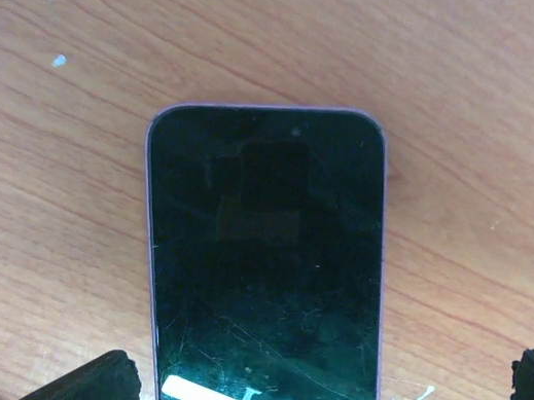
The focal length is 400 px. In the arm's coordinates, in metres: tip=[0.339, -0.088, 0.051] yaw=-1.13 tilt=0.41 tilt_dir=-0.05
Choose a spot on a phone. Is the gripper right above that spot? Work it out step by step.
Phone: pixel (267, 195)
Where the gripper would land: (302, 328)
Offset right in the image ~ -0.011 m
Offset up in the image ~ 0.043 m
Image right, in the arm's axes = (cos(yaw), sin(yaw)) = (cos(-1.13), sin(-1.13)) = (0.427, -0.904)
Image up, in the arm's axes = (-sin(yaw), cos(yaw)) = (0.904, 0.427)
Move = offset right * image right + offset up * image up = -0.011 * (0.427, -0.904) + 0.043 * (0.904, 0.427) = (0.034, 0.028) m
Target = tip + move = (0.339, -0.088) + (0.034, 0.028) = (0.373, -0.060) m
Distance to move = sqrt(0.034**2 + 0.028**2) = 0.044 m
Lined up (within 0.02 m)? 0.044 >= 0.02, so no
